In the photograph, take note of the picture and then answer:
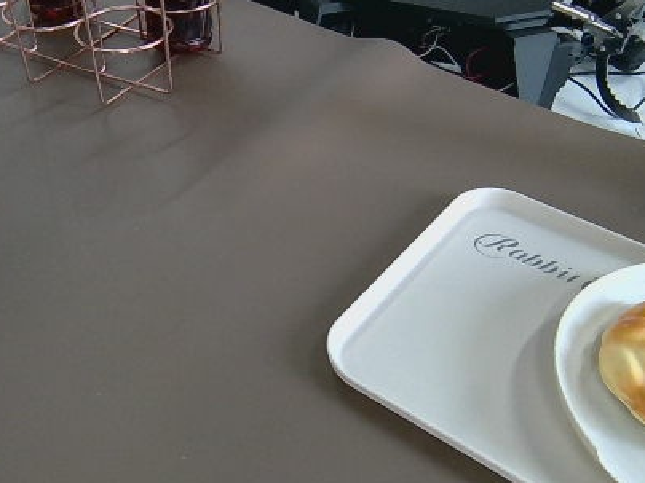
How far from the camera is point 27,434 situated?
0.41 meters

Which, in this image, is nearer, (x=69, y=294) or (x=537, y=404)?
(x=537, y=404)

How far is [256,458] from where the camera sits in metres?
0.41

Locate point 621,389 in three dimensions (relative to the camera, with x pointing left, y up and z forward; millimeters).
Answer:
(-168, -84, 427)

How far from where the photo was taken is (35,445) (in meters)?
0.41

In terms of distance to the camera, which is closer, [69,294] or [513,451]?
[513,451]

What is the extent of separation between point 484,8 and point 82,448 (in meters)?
0.58

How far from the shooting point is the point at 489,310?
49.6 centimetres

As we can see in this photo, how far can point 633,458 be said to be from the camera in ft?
1.35

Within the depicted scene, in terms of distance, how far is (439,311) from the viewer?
493 mm

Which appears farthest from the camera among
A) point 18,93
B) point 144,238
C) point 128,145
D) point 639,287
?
point 18,93

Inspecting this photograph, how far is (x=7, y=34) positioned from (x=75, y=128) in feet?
0.68

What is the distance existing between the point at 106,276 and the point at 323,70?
1.058 ft

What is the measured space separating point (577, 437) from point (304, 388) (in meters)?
0.16

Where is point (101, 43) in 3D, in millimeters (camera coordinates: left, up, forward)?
(227, 203, 752)

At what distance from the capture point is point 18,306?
485 mm

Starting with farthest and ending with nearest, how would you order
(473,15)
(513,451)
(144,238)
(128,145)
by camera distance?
1. (473,15)
2. (128,145)
3. (144,238)
4. (513,451)

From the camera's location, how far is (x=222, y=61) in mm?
732

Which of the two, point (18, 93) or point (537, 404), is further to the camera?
point (18, 93)

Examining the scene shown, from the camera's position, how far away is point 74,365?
451 mm

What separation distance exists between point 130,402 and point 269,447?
0.294ft

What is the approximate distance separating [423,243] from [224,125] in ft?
0.73

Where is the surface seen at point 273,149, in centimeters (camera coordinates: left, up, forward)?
(4.1, 7.8, 62.6)
